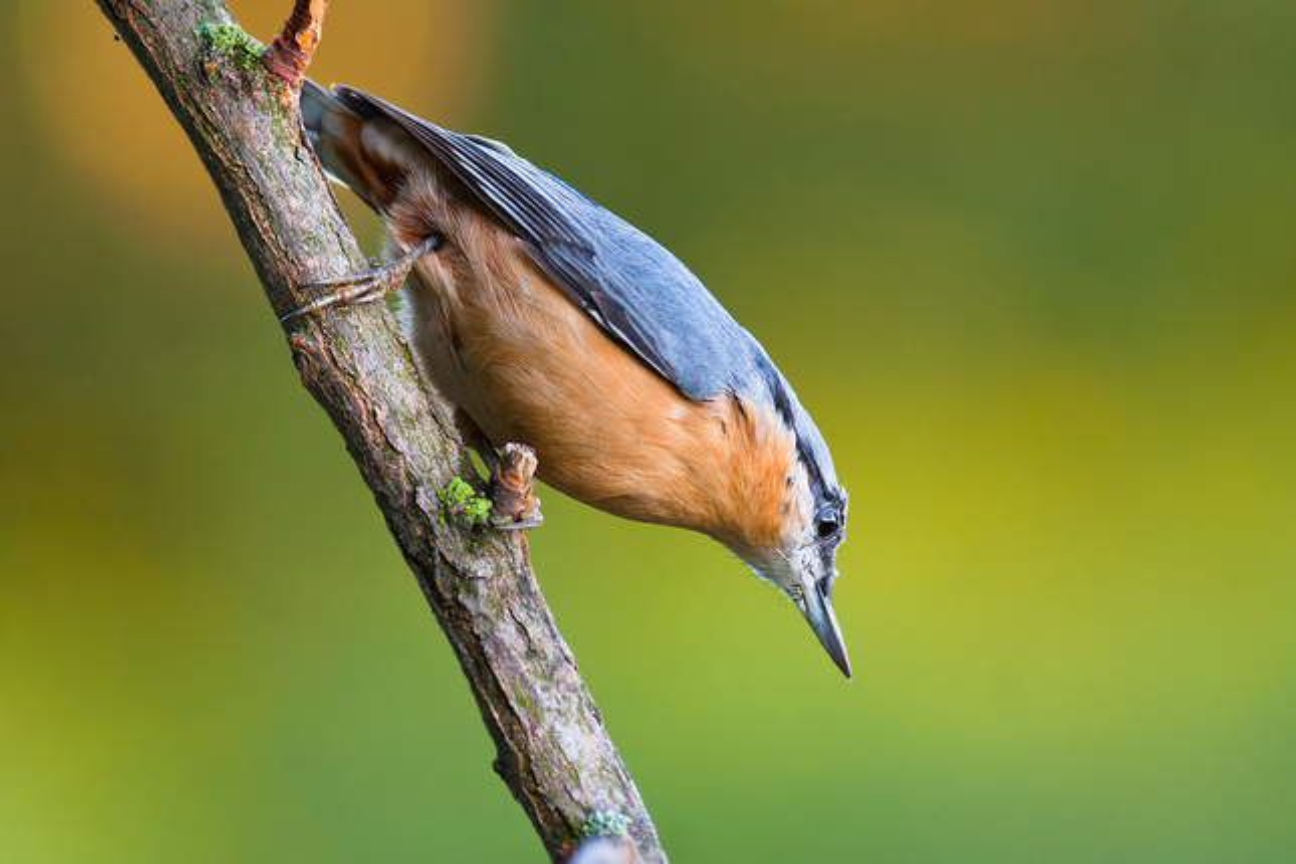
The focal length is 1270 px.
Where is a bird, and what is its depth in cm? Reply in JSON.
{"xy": [585, 346], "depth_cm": 20.5}
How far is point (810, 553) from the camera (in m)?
0.23
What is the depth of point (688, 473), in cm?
21.1
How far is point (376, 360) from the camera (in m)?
0.19
